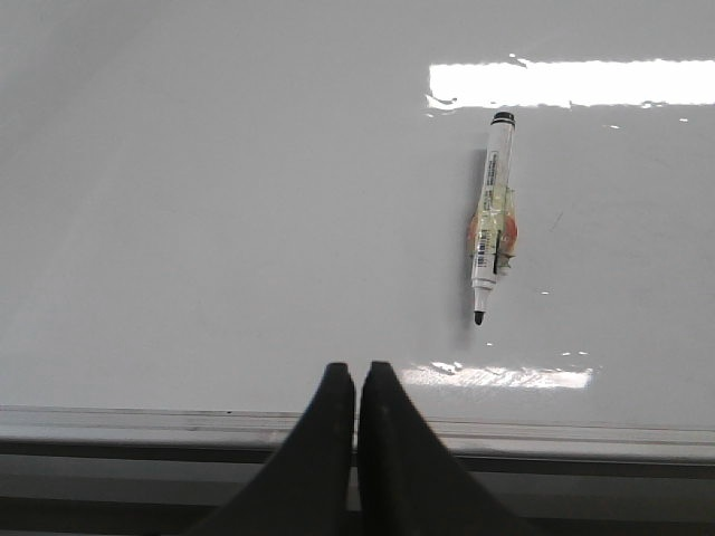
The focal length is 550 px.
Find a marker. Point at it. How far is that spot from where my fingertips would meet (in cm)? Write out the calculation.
Where the fingertips would meet: pixel (356, 402), depth ~ 11.6 cm
Marker: pixel (493, 229), depth ~ 33.6 cm
Ahead = object depth - fingertip depth = 33.6 - 11.6 = 22.0 cm
Right of the fingertips ~ 8.2 cm
Down from the fingertips ~ -4.3 cm
Straight-line distance = sqrt(ahead**2 + right**2 + down**2) = sqrt(22.0**2 + 8.2**2 + (-4.3)**2) = 23.9 cm
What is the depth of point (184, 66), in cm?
39.9
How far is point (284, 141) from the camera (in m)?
0.380
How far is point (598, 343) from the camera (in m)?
0.338
